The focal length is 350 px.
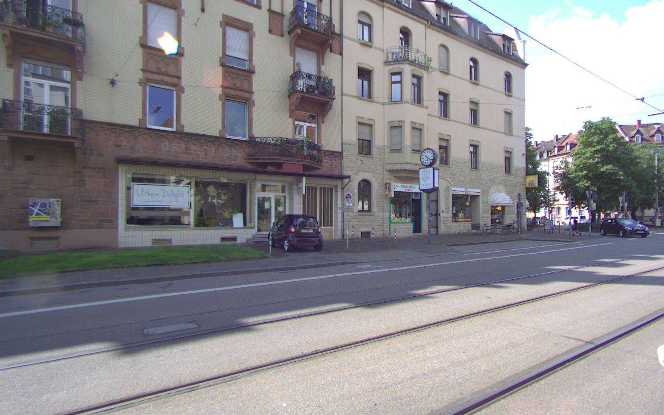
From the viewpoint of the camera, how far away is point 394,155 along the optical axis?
2285 centimetres

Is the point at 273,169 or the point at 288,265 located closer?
the point at 288,265

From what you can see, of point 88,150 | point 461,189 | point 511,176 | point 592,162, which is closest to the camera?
point 88,150

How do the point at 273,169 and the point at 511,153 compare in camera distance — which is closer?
the point at 273,169

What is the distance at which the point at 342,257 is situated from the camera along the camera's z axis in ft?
43.5

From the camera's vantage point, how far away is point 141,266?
394 inches

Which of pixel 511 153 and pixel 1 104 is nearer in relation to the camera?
pixel 1 104

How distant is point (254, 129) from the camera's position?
18254 mm

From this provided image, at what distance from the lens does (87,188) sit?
14318 millimetres

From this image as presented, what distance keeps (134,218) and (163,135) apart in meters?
4.98

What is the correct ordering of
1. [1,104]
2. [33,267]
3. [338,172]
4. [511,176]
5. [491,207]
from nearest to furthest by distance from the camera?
[33,267] → [1,104] → [338,172] → [511,176] → [491,207]

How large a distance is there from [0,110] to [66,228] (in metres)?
4.58

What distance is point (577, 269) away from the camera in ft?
31.6

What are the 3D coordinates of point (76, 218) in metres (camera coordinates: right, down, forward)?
(-10.17, 0.43, 14.08)

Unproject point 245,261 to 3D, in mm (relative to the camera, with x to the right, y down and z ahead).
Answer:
(-2832, 1695, 11493)

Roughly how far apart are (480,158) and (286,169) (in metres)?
18.7

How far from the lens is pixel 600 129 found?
140ft

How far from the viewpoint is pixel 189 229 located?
16.4m

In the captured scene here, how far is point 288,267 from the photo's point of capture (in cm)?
1108

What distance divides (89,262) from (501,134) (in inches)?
1242

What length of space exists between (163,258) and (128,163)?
21.3ft

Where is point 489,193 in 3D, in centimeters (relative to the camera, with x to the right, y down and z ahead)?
(1351, -115, 2985)

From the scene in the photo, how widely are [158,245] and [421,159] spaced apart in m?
13.7
